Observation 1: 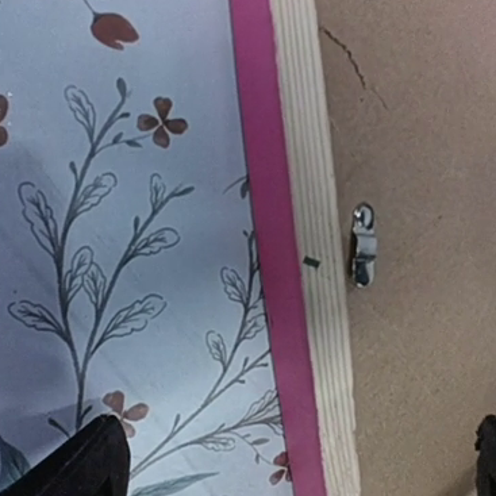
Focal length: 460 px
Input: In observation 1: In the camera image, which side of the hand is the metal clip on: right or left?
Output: Right
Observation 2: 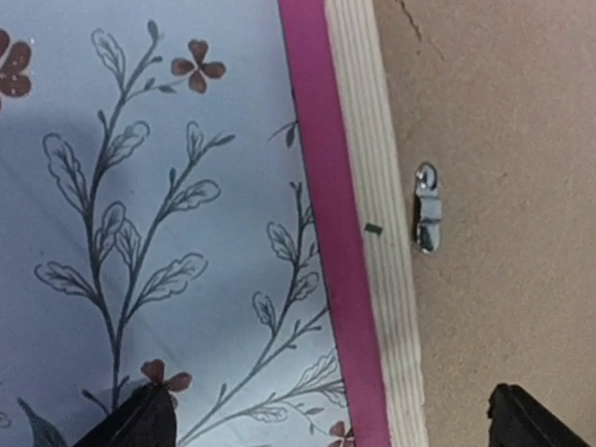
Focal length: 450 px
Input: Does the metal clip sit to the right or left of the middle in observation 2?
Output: Right
